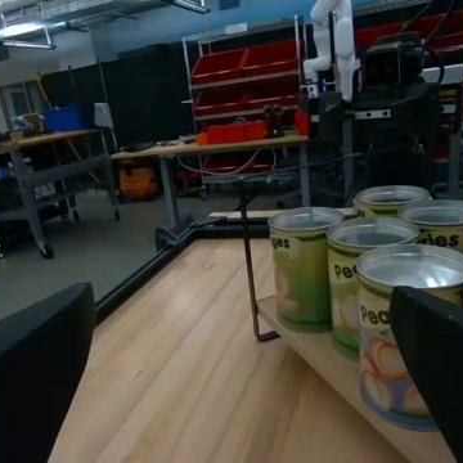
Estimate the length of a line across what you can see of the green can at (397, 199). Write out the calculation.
Real span ≈ 6.8 cm
Opposite edges: (354, 202), (429, 198)
Span in the image = sqrt((429 - 354)^2 + (202 - 198)^2) = 75 px
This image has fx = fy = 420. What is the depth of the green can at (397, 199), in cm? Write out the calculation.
Distance from the camera = focal length * real span / span in the image = 420 * 6.8 / 75 = 38.1 cm
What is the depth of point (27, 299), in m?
2.88
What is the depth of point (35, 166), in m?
4.04
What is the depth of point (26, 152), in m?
3.96
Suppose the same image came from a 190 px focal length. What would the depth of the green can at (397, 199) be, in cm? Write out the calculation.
Distance from the camera = focal length * real span / span in the image = 190 * 6.8 / 75 = 17.2 cm
